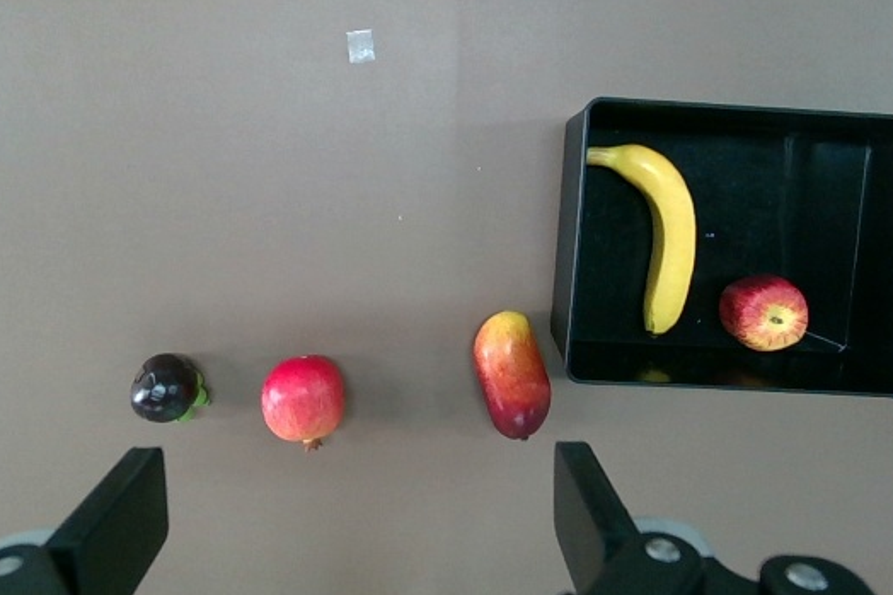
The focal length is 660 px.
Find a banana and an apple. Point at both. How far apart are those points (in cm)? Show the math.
Banana: pixel (667, 236), depth ≈ 61.2 cm
Apple: pixel (766, 314), depth ≈ 59.2 cm
Difference in the image plane ≈ 10.8 cm
Depth difference = 61.2 − 59.2 = 2.0 cm
Distance = √(difference in the image plane² + depth difference²) = √(10.8² + 2.0²) = 11.0 cm
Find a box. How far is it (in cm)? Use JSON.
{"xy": [842, 176], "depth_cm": 64.7}
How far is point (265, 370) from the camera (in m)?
0.656
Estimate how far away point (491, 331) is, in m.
0.620
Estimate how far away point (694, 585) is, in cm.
9.6
